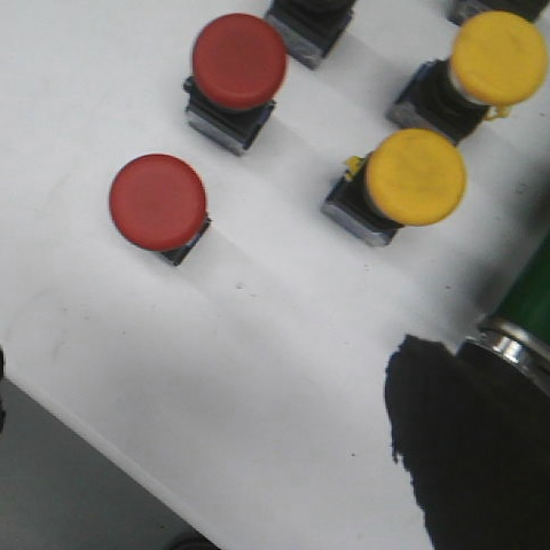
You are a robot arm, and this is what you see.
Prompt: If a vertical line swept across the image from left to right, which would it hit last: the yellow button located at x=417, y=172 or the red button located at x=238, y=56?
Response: The yellow button

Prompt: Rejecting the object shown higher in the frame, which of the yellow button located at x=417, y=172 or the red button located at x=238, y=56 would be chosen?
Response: The yellow button

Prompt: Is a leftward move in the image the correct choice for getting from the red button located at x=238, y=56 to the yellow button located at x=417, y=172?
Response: No

